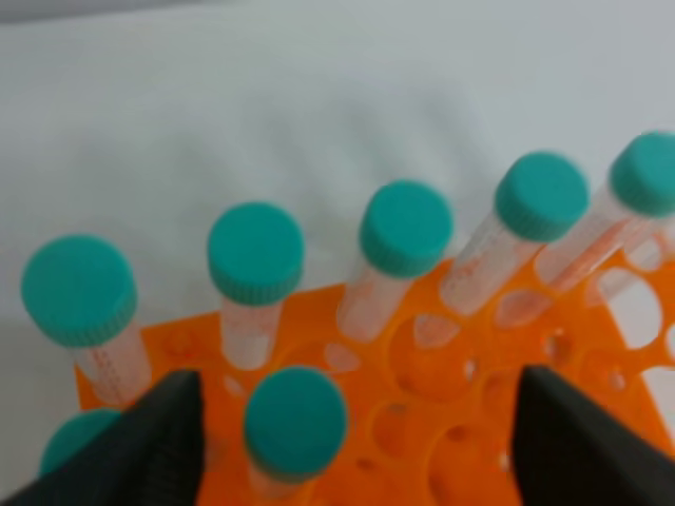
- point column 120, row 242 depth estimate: 25.9 cm
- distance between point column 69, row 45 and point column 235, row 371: 20.4 cm
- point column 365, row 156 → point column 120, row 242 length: 11.3 cm
